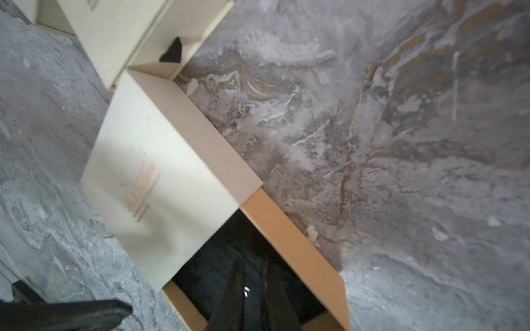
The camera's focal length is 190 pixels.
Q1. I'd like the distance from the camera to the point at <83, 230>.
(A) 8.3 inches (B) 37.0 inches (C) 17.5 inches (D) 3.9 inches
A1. A

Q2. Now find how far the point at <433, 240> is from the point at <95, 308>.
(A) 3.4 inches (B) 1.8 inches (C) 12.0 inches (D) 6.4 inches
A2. D

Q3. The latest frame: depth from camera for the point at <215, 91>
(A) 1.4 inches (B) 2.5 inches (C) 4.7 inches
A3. C

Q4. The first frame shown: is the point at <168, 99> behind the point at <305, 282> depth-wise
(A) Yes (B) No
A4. A

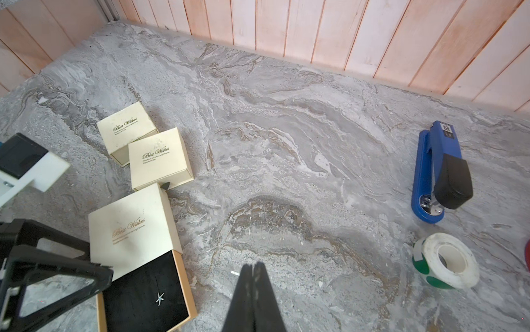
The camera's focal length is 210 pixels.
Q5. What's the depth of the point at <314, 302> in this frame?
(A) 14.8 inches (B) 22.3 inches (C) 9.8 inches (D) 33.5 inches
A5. C

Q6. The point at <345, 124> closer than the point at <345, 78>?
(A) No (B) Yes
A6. B

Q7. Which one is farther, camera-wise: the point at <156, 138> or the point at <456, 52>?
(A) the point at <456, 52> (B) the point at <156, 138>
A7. A

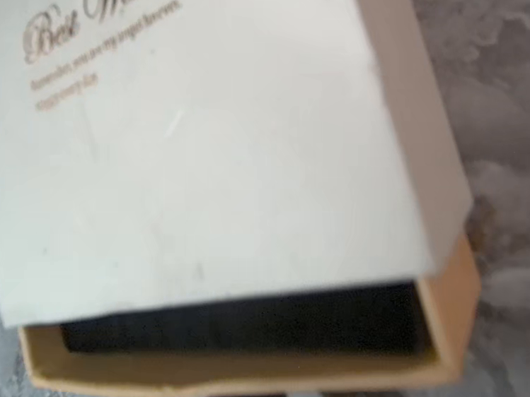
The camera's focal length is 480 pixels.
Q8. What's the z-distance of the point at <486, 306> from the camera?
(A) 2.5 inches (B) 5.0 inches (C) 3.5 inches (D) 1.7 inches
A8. C

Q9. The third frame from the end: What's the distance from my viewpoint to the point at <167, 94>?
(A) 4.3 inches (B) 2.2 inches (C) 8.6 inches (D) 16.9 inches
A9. A

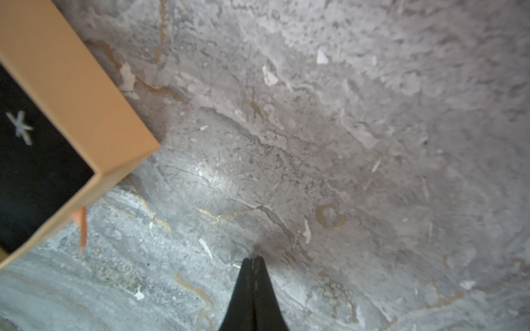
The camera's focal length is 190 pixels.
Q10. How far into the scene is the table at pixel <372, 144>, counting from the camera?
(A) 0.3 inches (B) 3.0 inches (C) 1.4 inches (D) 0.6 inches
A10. B

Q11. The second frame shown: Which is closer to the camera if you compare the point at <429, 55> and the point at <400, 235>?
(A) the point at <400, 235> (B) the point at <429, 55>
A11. A

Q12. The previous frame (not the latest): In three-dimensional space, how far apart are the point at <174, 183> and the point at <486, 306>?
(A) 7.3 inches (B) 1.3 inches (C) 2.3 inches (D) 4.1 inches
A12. C

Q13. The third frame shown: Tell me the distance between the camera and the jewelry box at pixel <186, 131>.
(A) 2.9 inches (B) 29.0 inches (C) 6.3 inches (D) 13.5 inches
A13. A

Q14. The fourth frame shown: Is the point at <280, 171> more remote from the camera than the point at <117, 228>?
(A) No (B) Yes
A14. A

